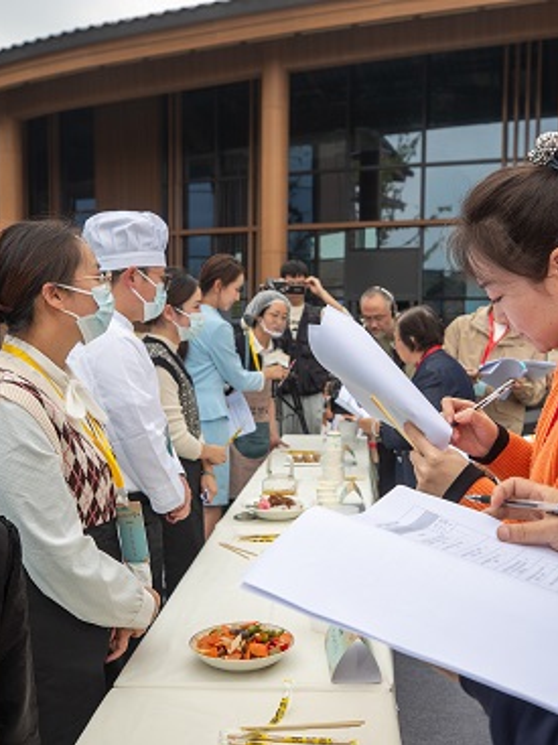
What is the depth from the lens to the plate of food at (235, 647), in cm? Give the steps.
Opposite edges: (191, 650), (294, 641)
Real size parallel to the image plane ≈ 25.5 cm
Apparent size = √((294 − 191)² + (650 − 641)²) = 103 px
Focal length ≈ 760 px
Distance = focal length × real size / apparent size = 760 × 25.5 / 103 = 188.2 cm
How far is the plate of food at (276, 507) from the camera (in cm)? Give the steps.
Opposite edges: (249, 509), (303, 509)
Real size parallel to the image plane ≈ 23.5 cm
Apparent size = 303 − 249 = 54 px
Distance = focal length × real size / apparent size = 760 × 23.5 / 54 = 330.7 cm
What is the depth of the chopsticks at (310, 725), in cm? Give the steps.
Opposite edges: (241, 729), (365, 722)
Real size parallel to the image plane ≈ 25.4 cm
Apparent size = √((365 − 241)² + (729 − 722)²) = 124 px
Distance = focal length × real size / apparent size = 760 × 25.4 / 124 = 155.7 cm
